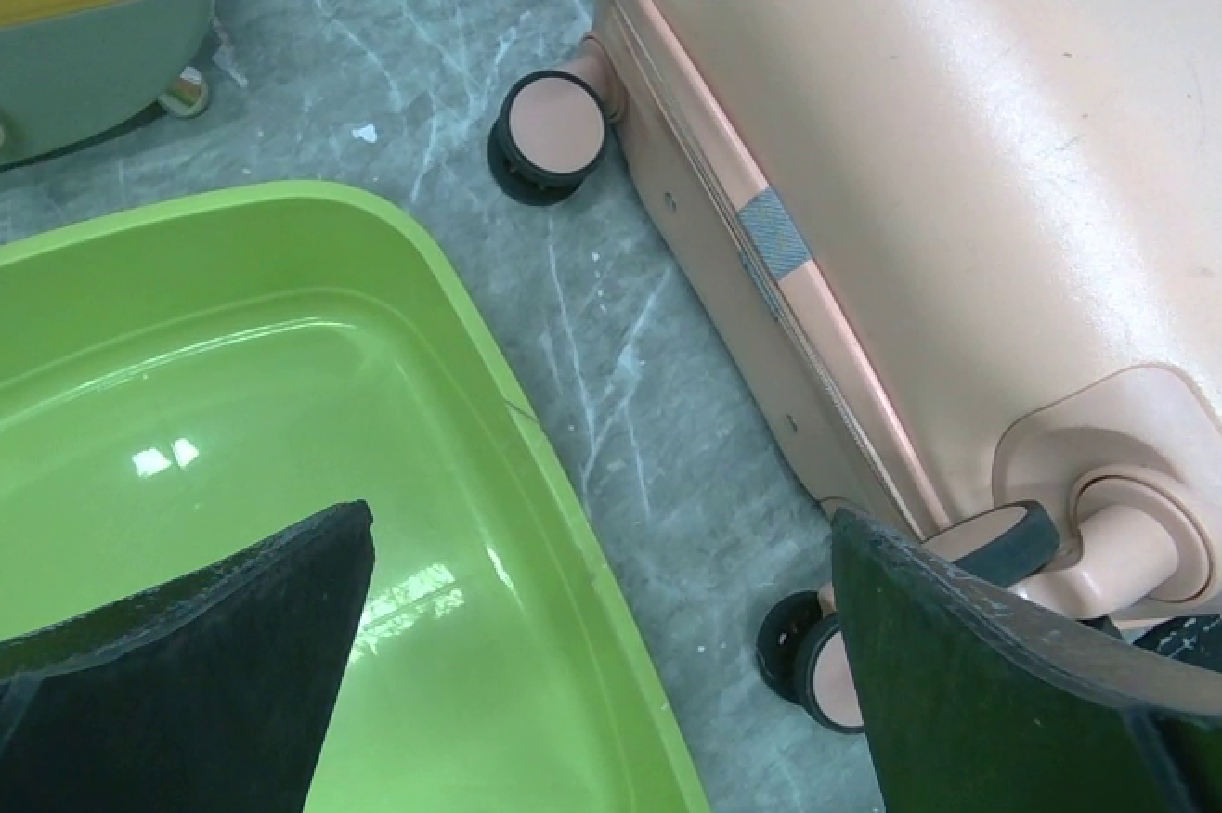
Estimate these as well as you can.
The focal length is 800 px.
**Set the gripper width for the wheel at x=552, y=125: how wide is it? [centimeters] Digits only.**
5.2

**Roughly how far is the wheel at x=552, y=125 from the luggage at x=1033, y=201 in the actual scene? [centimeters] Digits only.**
23.4

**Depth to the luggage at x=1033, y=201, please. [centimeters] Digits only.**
23.0

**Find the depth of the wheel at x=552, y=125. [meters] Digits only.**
0.386

